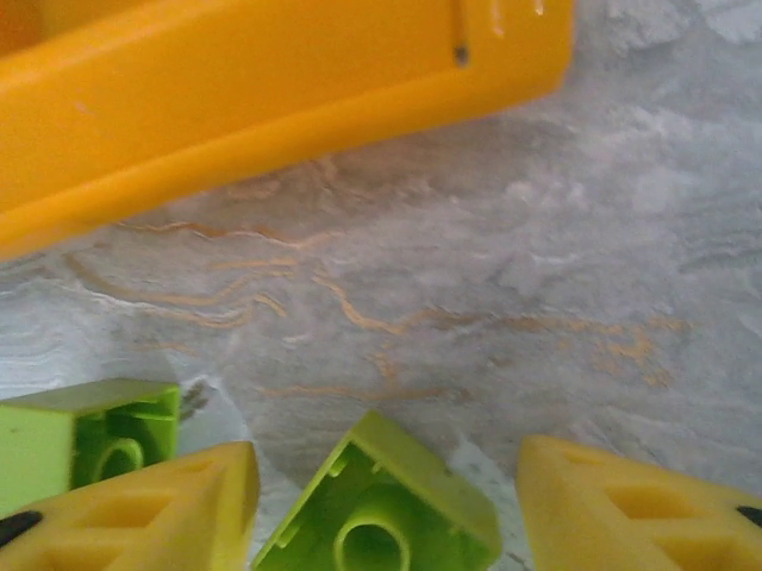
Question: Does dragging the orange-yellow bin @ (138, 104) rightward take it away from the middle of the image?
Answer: no

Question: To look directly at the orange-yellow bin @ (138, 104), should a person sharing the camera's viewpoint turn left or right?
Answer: left

